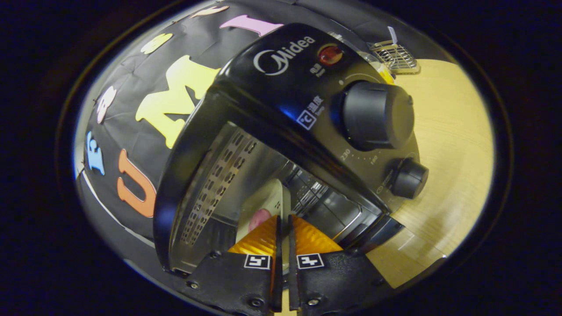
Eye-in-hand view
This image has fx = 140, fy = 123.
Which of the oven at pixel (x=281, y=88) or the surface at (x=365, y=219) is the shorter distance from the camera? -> oven at pixel (x=281, y=88)
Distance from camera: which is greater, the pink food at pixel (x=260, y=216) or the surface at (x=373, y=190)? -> pink food at pixel (x=260, y=216)
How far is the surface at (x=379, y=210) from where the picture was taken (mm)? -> 92
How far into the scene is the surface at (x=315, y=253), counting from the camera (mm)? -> 65
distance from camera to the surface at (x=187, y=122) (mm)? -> 45
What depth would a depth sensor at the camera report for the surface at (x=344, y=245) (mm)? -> 119
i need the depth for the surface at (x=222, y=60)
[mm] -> 329
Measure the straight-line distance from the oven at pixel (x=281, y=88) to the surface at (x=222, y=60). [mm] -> 507
